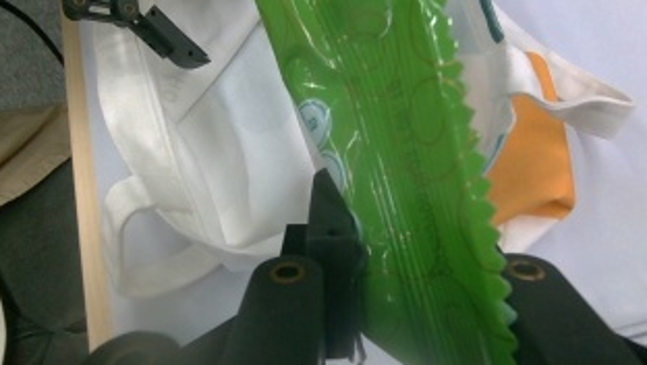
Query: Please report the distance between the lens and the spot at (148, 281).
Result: approximately 28.5 cm
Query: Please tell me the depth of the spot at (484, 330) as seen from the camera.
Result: approximately 6.8 cm
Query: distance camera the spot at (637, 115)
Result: approximately 30.8 cm
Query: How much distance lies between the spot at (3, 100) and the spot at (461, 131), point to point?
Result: approximately 130.3 cm
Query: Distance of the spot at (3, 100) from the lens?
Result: approximately 109.2 cm
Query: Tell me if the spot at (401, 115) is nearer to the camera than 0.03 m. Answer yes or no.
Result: no
